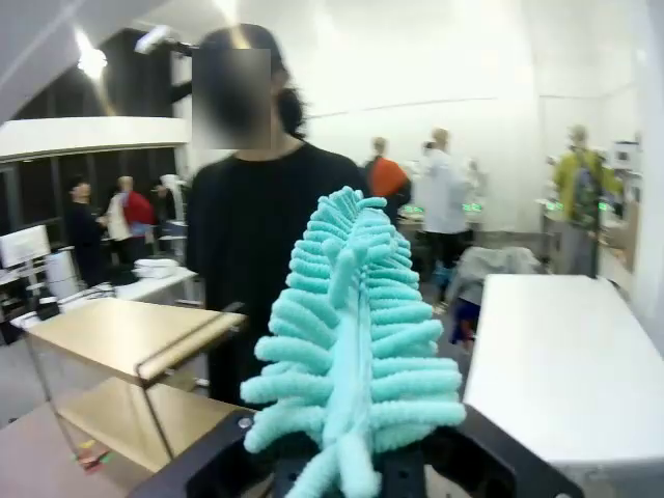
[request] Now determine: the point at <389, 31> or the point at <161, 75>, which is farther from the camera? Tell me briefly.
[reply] The more distant is the point at <161, 75>.
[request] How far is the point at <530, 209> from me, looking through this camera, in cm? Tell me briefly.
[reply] Depth: 533 centimetres.
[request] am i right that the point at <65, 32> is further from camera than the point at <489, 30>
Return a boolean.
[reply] false
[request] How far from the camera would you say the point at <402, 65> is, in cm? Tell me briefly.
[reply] Approximately 516 centimetres.
